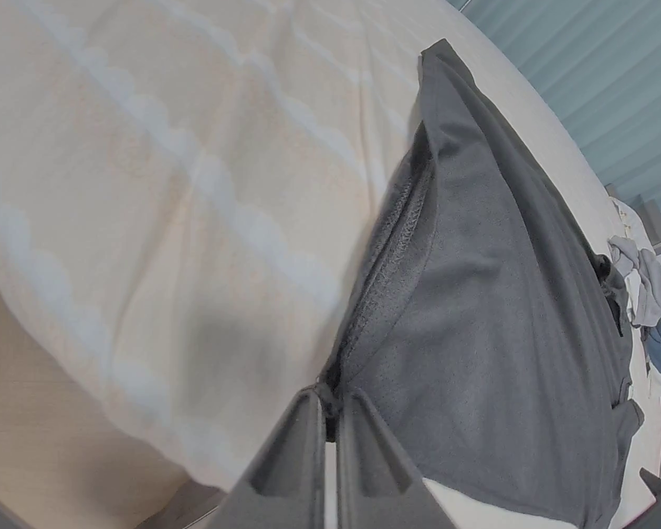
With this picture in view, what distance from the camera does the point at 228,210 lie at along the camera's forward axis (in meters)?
0.105

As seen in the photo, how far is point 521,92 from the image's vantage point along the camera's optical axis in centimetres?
55.8

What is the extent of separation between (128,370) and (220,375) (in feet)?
0.108

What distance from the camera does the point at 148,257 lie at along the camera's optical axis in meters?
0.087

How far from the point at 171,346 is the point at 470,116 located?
0.970ft

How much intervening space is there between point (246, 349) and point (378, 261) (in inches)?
2.84

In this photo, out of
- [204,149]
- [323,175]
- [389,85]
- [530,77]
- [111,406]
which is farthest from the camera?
[530,77]

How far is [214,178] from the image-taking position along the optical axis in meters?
0.106

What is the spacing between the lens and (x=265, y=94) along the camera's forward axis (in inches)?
5.26

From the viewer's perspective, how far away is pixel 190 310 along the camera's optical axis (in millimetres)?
89

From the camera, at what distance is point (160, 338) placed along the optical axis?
83 mm

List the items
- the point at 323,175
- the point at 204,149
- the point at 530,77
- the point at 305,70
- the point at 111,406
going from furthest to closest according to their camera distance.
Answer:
the point at 530,77, the point at 305,70, the point at 323,175, the point at 204,149, the point at 111,406

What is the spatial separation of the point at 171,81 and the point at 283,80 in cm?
6.6

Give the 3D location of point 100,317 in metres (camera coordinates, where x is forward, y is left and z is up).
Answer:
(0.077, 0.079, -0.019)

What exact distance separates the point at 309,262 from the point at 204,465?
9.2 cm

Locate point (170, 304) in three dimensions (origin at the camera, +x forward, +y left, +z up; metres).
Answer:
(0.087, 0.056, -0.014)

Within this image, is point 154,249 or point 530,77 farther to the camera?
point 530,77

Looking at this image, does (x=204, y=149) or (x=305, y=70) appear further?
(x=305, y=70)

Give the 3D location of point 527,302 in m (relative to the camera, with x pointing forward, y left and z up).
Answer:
(0.183, -0.152, -0.031)

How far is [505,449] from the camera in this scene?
143 mm

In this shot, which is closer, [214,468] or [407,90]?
[214,468]

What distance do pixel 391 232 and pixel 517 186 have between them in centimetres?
18.2

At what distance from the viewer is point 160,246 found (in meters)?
0.090
